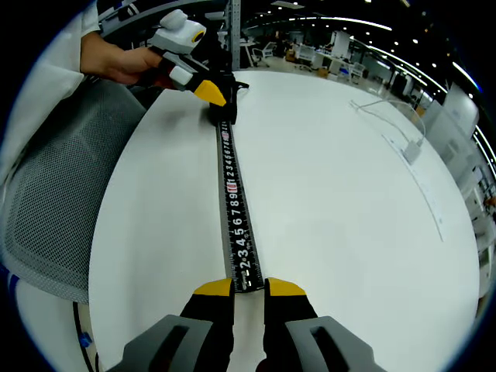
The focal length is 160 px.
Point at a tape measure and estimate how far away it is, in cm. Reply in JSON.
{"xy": [236, 225], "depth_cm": 14.4}
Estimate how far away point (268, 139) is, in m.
0.224
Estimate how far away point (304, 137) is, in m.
0.229
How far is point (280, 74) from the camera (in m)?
0.450
